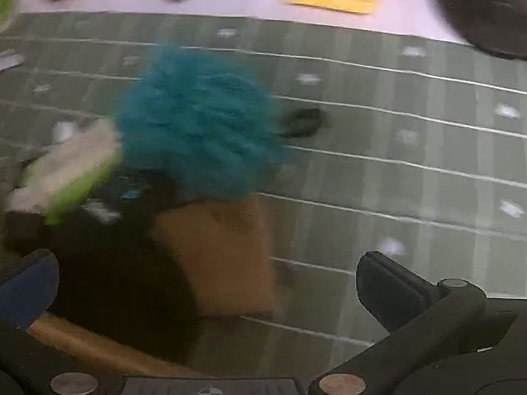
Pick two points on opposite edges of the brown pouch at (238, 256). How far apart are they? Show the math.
Real size ≈ 7.1 cm
Edge pixels: (177, 264), (272, 253)
Size in the image = sqrt((272 - 177)^2 + (264 - 253)^2) = 96 px
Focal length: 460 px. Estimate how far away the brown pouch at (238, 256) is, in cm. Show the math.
Depth = focal length * real size / size in the image = 460 * 7.1 / 96 = 34.0 cm
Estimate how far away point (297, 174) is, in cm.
36.9
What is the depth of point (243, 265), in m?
0.325
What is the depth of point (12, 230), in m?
0.384
